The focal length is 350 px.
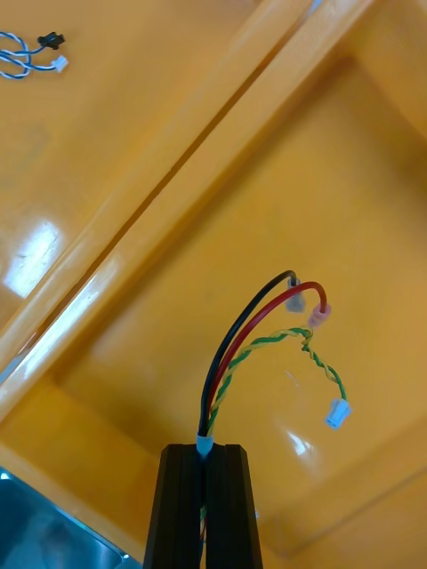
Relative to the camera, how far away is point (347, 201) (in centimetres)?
22.1

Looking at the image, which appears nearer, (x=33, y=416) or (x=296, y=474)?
(x=33, y=416)

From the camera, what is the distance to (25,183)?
23.4 cm

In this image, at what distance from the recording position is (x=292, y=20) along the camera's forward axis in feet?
0.460

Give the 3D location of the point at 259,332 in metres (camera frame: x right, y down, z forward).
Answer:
(0.038, 0.034, 0.253)

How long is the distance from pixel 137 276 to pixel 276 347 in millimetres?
112

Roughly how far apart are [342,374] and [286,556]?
0.647 ft

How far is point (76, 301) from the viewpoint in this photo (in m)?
0.188

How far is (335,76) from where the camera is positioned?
0.201m

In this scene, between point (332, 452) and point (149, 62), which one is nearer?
point (149, 62)

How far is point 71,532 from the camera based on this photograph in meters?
0.338

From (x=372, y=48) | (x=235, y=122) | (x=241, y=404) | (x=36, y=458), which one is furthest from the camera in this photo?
(x=241, y=404)

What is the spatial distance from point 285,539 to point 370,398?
163 mm

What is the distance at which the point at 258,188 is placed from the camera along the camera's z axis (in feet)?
0.734

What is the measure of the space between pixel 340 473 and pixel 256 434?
78 mm

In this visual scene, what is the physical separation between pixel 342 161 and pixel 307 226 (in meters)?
0.044

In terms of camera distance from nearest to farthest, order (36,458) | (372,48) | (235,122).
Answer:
(235,122) < (372,48) < (36,458)

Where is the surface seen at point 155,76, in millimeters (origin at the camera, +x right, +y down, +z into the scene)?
(-30, -124, 208)

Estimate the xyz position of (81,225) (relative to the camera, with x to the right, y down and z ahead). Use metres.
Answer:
(-0.085, -0.040, 0.241)

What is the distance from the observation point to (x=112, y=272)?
0.588ft

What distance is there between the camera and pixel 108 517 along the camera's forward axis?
0.235 meters

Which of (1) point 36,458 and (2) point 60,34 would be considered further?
(1) point 36,458

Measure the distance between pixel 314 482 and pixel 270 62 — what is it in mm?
303
